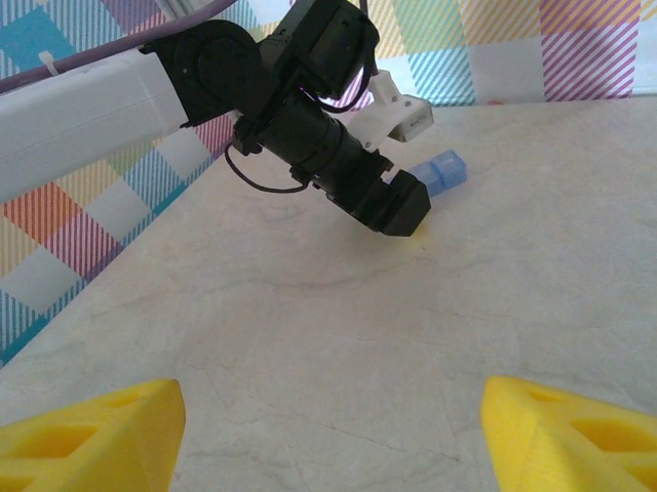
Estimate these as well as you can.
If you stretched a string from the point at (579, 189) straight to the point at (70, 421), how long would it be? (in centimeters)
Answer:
43.1 cm.
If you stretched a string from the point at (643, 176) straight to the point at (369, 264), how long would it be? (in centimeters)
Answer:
26.2 cm.
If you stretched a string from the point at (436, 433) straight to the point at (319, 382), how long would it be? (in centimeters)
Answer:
10.9 cm.
